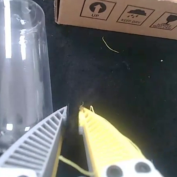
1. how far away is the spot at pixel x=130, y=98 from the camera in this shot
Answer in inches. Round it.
6 inches
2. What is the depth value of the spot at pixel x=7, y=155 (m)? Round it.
0.10 meters
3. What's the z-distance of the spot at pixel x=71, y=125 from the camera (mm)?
160 millimeters
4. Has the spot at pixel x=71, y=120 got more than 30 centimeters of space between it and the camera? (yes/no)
no
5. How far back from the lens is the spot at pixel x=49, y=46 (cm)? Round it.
16 centimeters
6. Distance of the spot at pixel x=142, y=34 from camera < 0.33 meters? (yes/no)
yes
